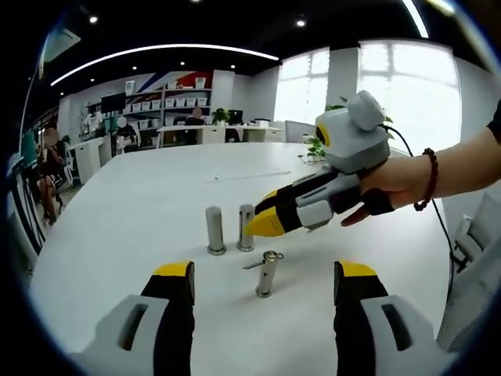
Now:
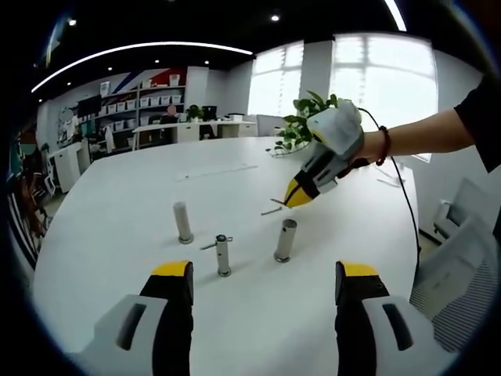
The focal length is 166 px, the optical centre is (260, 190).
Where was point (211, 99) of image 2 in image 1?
[237, 103]
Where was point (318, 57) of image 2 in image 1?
[345, 64]
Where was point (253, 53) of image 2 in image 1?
[279, 59]
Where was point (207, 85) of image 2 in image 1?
[233, 89]
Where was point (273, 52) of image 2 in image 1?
[299, 58]
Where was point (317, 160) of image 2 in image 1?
moved
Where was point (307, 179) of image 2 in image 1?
moved
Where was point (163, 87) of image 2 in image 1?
[189, 89]
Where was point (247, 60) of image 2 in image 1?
[273, 66]
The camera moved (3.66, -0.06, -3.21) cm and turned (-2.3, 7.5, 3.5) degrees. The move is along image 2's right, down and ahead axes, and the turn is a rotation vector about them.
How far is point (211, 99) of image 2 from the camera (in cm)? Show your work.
Same point in image 1: (237, 103)
Lens distortion: too large to triangulate
Estimated depth: about 493.1 cm
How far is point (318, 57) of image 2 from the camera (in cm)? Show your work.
Same point in image 1: (345, 64)
Lens distortion: too large to triangulate
Estimated depth: about 214.2 cm
